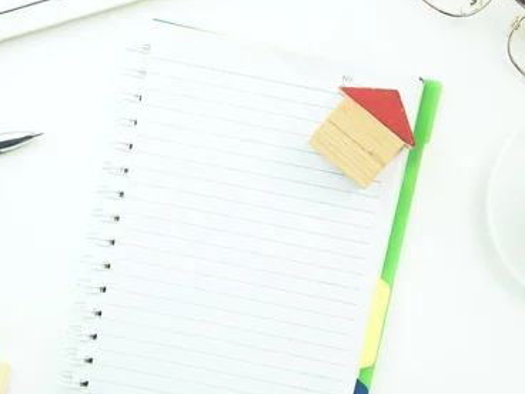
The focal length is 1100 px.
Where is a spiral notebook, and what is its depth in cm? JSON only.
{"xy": [240, 249], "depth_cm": 58.6}
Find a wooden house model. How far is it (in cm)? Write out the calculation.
Pixel: (364, 133)
Edge pixels: (331, 163), (400, 96)
Size in the image = √((400 - 331)² + (163 - 96)²) = 96 px
Physical size ≈ 4.9 cm
Distance from the camera = focal length · physical size / size in the image = 1100 · 4.9 / 96 = 56.1 cm
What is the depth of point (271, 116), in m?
0.584
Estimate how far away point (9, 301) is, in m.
0.595
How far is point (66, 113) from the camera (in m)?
0.593
